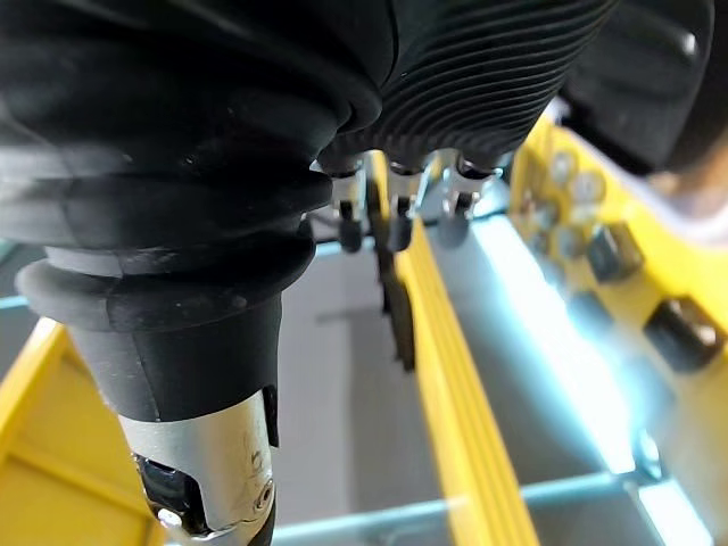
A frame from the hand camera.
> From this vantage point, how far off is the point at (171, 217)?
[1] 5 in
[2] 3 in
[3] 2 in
3
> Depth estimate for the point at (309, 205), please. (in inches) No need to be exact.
3 in.
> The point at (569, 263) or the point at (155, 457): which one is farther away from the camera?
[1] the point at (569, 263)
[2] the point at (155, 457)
1
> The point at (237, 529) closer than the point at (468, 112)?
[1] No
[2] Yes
2
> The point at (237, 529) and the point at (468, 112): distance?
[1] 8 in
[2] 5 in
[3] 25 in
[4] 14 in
2
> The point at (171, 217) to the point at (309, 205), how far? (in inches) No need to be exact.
1 in.
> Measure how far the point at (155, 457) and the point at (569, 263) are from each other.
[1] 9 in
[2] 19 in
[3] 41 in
3
